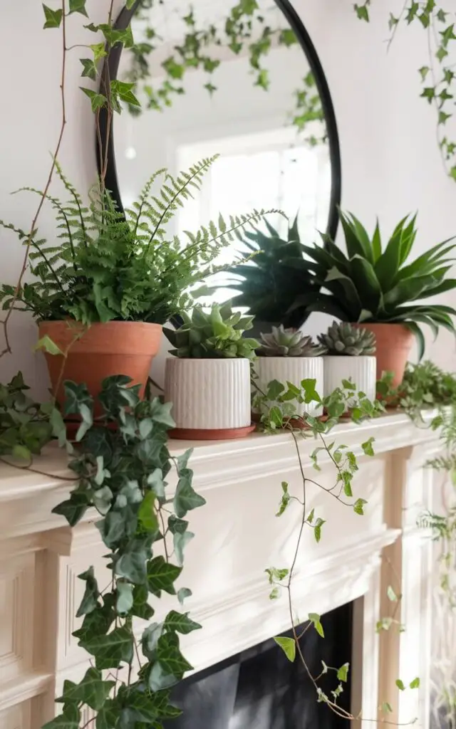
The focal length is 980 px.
Of the white ceramic pot at (209, 396) and the ivy leaf at (87, 690), which lies nearer to the camera?
The ivy leaf.
Give me the depth of the spot at (94, 254).
117.0cm.
Which has the larger depth value, the terracotta rim at (211, 433) or the spot at (122, 505)?
The terracotta rim at (211, 433).
What's the as-the-crow-flies distance from the ivy leaf at (87, 690) to the terracotta rim at (211, 433)?
36.1cm.
How far is the small succulent at (212, 334) from where the picture was taken?
131.1cm.
Distance, the small succulent at (212, 334) to the white ceramic pot at (209, 396)?
8.7cm.
how far away is the terracotta pot at (100, 353) from the camera in this shot
118.9cm.
